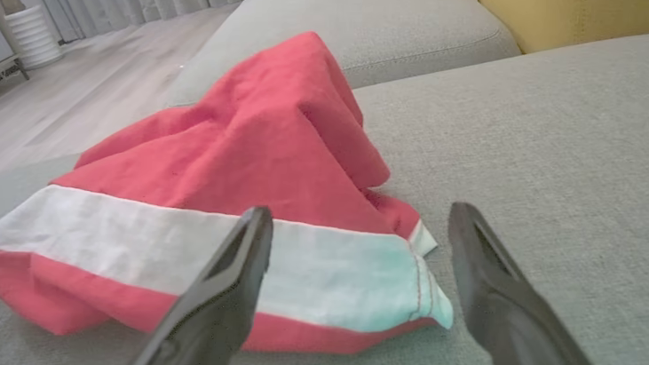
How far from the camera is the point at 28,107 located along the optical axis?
2271mm

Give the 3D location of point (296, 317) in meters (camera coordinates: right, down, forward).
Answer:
(-0.010, 0.052, 0.169)

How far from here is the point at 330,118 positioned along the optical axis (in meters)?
0.18

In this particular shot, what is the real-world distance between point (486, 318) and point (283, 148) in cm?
11.0

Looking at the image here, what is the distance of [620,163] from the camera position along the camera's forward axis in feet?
0.76

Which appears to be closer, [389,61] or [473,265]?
[473,265]

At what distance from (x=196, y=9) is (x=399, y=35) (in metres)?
3.50

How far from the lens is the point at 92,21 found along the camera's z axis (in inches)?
148.02

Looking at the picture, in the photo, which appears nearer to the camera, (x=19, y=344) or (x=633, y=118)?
(x=19, y=344)

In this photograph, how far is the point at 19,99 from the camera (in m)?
2.42

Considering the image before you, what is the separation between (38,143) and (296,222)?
1.91 meters

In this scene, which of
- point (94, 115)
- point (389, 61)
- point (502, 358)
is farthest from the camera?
point (94, 115)

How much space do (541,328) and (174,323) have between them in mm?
61

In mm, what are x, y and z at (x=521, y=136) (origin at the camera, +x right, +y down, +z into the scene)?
(127, -30, 274)

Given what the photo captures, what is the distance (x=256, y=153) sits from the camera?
175 mm

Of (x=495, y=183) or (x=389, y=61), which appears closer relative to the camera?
(x=495, y=183)

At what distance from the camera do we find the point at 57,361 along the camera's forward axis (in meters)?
0.21

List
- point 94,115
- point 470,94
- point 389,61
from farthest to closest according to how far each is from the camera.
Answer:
point 94,115, point 389,61, point 470,94

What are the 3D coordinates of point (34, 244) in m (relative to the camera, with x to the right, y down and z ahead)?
(-0.138, 0.030, 0.215)

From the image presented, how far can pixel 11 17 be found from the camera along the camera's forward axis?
9.510 feet

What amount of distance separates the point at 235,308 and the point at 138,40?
344.6 centimetres

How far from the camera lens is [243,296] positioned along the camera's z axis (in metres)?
0.09

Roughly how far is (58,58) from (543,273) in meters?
3.75
